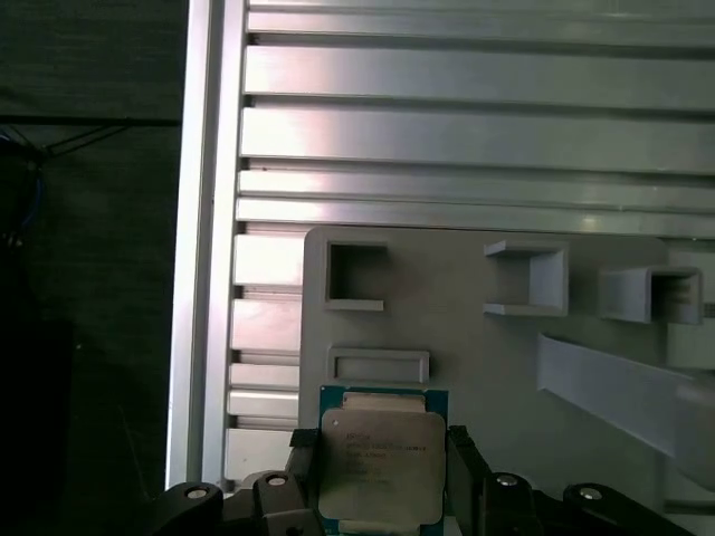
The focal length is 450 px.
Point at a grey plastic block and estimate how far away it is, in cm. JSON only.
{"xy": [646, 295], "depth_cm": 22.3}
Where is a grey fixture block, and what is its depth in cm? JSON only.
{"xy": [349, 363], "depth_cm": 25.4}
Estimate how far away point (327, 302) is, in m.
0.226
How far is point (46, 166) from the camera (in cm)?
114.9
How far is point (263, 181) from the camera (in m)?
0.276
